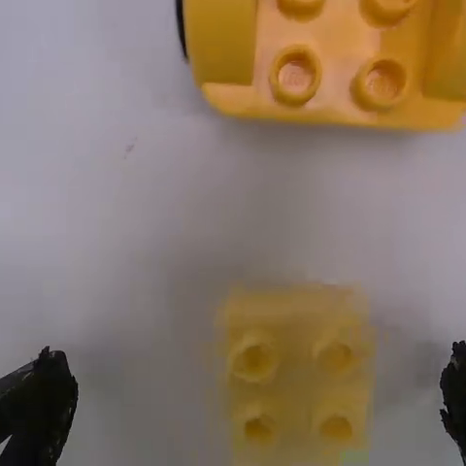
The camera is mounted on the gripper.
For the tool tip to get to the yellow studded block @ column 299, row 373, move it 10 mm right, 8 mm up and 8 mm back.
